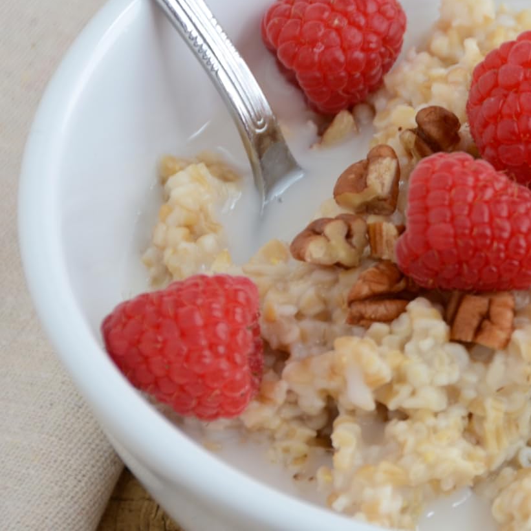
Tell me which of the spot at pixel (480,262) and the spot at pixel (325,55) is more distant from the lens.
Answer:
the spot at pixel (325,55)
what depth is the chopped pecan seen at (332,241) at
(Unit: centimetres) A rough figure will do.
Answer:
approximately 23 cm
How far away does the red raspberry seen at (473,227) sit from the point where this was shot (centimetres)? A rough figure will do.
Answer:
approximately 22 cm
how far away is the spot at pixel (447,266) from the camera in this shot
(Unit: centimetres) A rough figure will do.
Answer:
approximately 22 cm
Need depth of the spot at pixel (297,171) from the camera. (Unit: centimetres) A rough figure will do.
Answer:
approximately 26 cm
